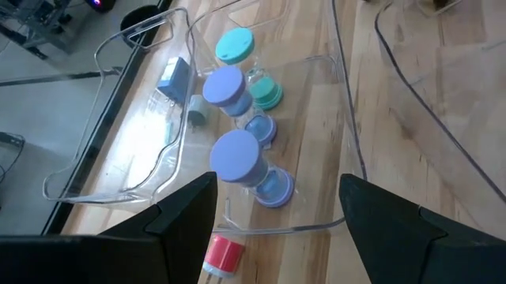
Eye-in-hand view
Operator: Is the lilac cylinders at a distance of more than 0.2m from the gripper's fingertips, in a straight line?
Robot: No.
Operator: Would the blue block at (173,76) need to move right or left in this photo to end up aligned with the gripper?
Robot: right
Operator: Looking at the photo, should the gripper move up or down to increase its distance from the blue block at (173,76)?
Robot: down
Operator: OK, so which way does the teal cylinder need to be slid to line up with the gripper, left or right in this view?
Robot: right
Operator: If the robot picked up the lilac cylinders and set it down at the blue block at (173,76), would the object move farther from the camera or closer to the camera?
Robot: farther
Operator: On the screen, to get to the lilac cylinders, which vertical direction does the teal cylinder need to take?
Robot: down
